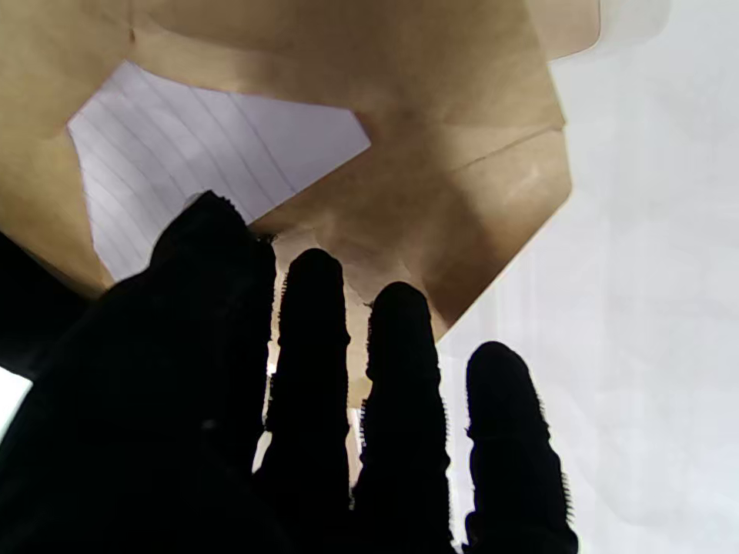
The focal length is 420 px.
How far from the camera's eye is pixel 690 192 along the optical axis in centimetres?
39.9

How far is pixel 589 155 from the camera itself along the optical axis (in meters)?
0.427

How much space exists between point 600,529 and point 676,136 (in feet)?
1.449

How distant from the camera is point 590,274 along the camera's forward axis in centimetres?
45.5

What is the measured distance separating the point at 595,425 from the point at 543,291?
0.524 feet

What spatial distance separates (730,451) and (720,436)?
17mm

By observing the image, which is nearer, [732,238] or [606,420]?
[732,238]

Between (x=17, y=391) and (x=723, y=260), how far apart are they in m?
3.485

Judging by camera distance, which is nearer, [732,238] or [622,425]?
[732,238]

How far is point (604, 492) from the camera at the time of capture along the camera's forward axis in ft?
1.687

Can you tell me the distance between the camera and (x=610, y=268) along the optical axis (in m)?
0.445

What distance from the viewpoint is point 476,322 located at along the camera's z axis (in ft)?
1.773

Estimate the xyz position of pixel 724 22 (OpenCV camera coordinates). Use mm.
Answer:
(269, -194, 361)

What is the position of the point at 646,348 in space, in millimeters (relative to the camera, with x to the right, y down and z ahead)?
(266, 71, 448)

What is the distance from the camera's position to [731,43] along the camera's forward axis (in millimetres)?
363

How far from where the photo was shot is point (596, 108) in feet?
1.367

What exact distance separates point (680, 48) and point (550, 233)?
177 mm

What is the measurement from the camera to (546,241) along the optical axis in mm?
468

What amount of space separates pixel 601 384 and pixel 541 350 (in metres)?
0.064

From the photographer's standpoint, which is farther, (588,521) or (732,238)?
(588,521)

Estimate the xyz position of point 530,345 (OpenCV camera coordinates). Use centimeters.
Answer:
(18.0, 7.8, 51.1)
